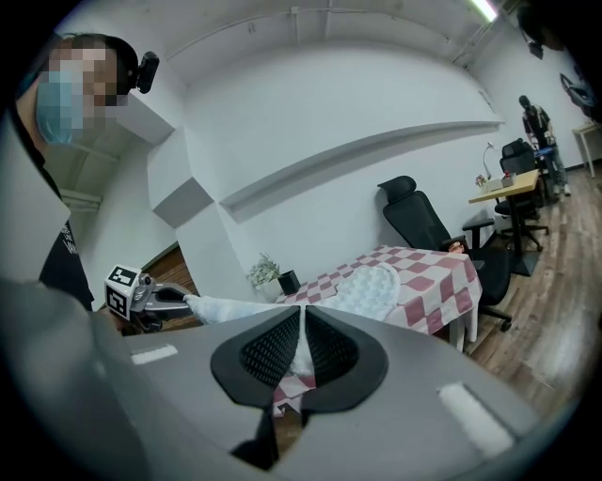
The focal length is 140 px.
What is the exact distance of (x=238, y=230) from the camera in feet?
3.14

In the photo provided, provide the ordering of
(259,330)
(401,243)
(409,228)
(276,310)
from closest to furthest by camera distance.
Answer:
(259,330) < (276,310) < (409,228) < (401,243)

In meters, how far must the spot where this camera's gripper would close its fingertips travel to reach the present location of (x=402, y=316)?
0.38

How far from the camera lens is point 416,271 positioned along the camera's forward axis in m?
0.42

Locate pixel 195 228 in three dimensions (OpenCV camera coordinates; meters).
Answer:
(-0.714, -0.052, 0.814)

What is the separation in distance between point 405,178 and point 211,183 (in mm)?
1380

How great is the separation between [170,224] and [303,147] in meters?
1.05

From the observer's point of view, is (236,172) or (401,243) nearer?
(236,172)

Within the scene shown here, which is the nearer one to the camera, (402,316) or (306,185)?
(402,316)

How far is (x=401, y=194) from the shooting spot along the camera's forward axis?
33.64 inches

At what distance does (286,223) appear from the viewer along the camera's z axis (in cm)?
98.1

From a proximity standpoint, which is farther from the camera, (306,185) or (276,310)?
(306,185)

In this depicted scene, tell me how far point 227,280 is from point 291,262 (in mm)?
438

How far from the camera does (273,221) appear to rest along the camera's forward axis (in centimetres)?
98.3

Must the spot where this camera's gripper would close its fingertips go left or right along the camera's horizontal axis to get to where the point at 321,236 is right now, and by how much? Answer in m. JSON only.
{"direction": "right", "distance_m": 0.137}

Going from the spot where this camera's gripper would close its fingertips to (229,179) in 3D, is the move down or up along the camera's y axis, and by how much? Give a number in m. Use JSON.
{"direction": "up", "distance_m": 0.423}

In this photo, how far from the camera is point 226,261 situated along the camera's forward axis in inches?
31.64

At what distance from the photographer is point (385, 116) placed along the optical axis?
80.0cm

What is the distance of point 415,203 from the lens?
84.9 cm

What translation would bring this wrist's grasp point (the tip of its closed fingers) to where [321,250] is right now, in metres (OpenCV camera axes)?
(0.137, 0.043, 0.867)

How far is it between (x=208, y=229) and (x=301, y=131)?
88.6 cm

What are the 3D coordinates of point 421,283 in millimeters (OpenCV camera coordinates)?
(366, 144, 348)

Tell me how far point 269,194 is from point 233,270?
565 mm

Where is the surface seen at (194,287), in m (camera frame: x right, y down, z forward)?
(-0.946, 0.443, 1.027)

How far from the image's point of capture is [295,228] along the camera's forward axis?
3.213ft

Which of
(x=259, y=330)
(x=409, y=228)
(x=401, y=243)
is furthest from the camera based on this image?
(x=401, y=243)

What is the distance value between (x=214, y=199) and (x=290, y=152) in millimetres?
564
